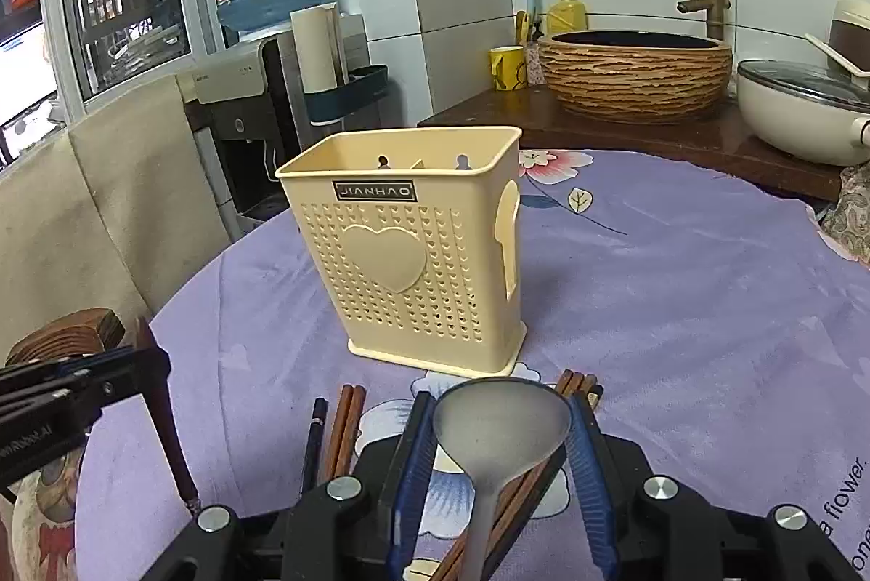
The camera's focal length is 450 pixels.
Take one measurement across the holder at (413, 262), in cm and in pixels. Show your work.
Actual span ~ 16.8 cm
Edge pixels: (399, 128), (408, 365)
Span in the image = sqrt((408 - 399)**2 + (365 - 128)**2) = 237 px
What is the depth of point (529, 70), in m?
1.00
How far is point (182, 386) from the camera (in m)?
0.31
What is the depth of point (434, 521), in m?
0.22
